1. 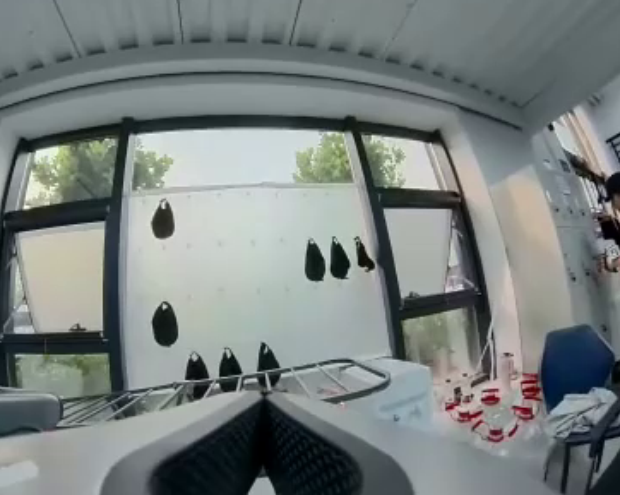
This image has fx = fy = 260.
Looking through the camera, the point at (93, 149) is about 1.45 m away.
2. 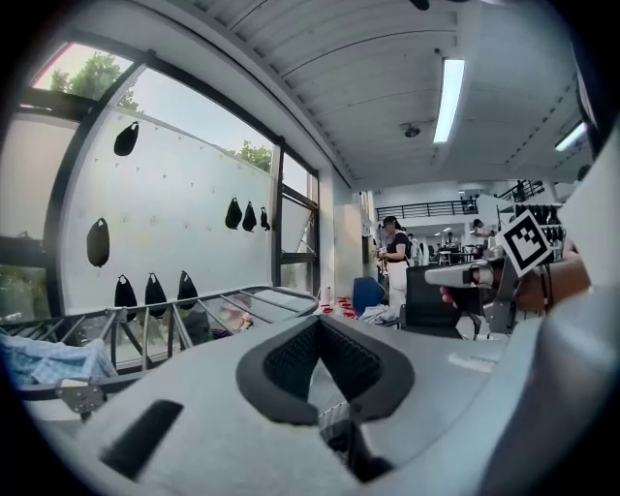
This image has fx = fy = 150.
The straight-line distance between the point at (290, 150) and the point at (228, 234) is 1.45 m.
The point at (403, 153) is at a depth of 2.17 m.
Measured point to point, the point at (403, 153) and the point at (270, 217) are 2.58 m apart.
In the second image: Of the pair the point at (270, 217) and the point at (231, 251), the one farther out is the point at (270, 217).
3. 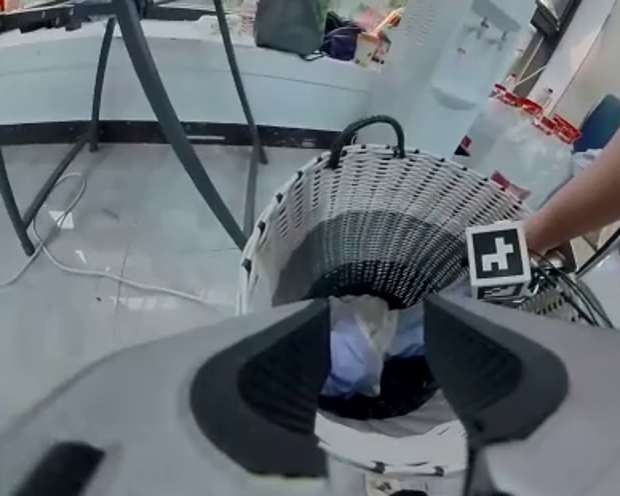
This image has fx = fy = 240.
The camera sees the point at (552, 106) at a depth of 0.92 m.
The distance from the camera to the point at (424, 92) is 0.54 m.
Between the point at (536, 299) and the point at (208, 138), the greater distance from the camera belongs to the point at (208, 138).
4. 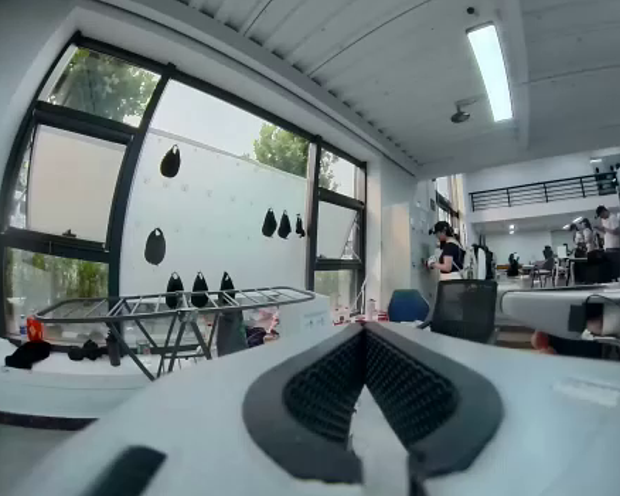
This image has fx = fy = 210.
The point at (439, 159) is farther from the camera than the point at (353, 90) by 1.19 m.
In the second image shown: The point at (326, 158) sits 2.15 m from the camera.
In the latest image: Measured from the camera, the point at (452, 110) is 1.82 m away.
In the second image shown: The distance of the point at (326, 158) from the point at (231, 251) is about 1.97 m.
